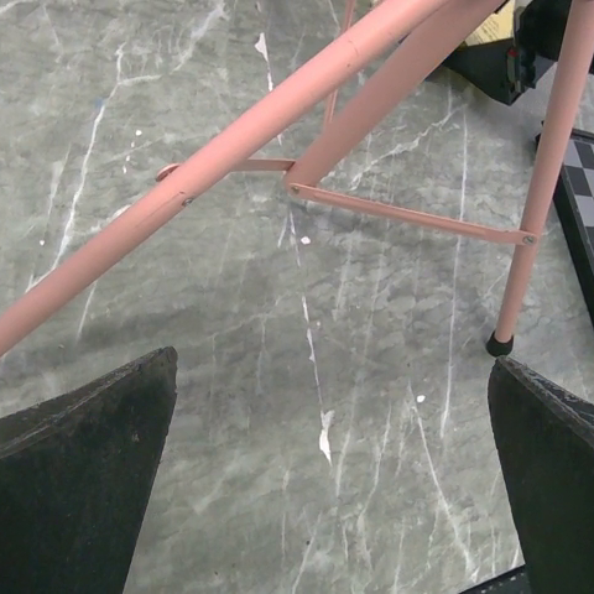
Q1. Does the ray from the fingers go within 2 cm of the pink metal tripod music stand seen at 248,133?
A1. No

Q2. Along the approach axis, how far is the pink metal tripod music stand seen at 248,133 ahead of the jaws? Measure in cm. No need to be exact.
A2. Approx. 8 cm

